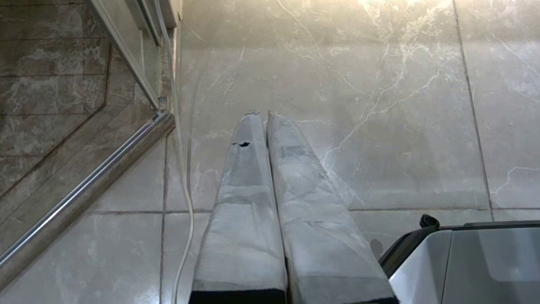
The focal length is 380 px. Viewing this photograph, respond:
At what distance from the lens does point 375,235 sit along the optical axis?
0.69m

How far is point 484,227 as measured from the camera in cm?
44.4

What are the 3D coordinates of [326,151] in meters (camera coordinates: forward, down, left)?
(0.714, -0.001, -0.098)

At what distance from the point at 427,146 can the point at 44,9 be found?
2.552 feet

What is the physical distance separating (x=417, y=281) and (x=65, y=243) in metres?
0.54

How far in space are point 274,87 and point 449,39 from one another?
363 millimetres

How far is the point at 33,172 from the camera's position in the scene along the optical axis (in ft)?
2.05

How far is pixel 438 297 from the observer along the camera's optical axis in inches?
17.29

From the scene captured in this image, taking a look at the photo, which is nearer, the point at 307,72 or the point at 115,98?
the point at 115,98

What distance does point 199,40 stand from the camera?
74.3 cm

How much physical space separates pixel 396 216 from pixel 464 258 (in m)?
0.25

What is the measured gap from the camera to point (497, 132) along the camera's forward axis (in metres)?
0.75

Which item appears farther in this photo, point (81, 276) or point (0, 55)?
point (0, 55)

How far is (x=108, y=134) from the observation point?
2.124ft

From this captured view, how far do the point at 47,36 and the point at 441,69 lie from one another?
76.3cm

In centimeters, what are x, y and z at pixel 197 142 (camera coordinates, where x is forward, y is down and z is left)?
(69.6, -1.8, 13.6)

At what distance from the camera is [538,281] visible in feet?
1.49

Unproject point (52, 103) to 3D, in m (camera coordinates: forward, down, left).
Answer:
(0.660, -0.088, 0.400)

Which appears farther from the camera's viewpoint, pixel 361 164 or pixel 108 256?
pixel 361 164

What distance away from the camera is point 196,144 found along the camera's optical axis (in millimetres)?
695

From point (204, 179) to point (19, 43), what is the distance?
0.44 metres
